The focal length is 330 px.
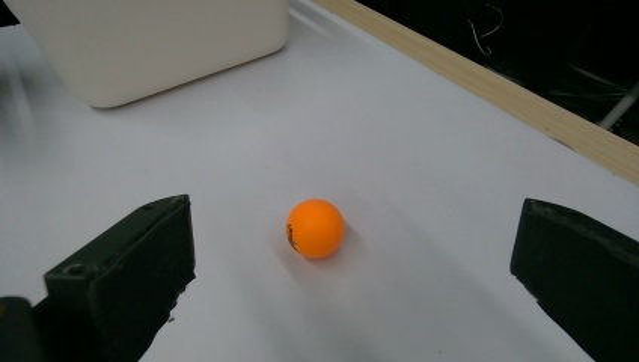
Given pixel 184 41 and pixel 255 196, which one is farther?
pixel 184 41

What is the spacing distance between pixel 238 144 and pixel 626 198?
33.3 centimetres

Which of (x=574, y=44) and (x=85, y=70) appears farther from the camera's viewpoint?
(x=574, y=44)

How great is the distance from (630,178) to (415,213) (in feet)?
0.730

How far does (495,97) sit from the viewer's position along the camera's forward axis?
38.9cm

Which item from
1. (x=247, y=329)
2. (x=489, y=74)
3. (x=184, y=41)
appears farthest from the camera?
(x=489, y=74)

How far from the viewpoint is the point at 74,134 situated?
304mm

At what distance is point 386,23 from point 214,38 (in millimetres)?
300

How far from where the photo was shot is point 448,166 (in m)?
0.290

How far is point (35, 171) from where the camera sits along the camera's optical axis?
0.275 meters

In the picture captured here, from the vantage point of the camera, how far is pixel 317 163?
0.946 ft

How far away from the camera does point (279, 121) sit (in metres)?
0.324

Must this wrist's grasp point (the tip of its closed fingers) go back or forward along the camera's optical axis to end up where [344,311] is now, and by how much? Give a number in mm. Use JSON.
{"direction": "forward", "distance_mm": 95}

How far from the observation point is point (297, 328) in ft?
0.658

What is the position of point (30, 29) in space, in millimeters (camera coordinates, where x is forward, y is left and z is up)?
(254, 224, 118)

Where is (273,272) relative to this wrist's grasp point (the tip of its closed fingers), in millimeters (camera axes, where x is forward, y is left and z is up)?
(111, 40, -56)

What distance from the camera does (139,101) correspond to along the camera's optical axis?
13.28 inches

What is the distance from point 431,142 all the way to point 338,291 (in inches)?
6.78

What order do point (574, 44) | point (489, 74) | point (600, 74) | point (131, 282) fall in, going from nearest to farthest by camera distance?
point (131, 282) < point (489, 74) < point (574, 44) < point (600, 74)

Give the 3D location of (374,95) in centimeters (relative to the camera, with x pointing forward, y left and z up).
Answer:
(35.6, -6.0, 9.2)

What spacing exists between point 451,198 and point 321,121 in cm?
14.1

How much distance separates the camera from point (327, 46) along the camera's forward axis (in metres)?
0.420

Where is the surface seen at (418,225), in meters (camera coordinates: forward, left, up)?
(0.249, -0.076, -0.034)

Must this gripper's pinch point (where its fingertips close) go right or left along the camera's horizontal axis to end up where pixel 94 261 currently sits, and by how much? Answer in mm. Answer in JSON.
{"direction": "left", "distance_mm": 43}

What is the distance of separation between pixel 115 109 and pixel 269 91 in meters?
0.156

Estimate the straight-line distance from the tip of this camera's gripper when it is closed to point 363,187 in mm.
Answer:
162
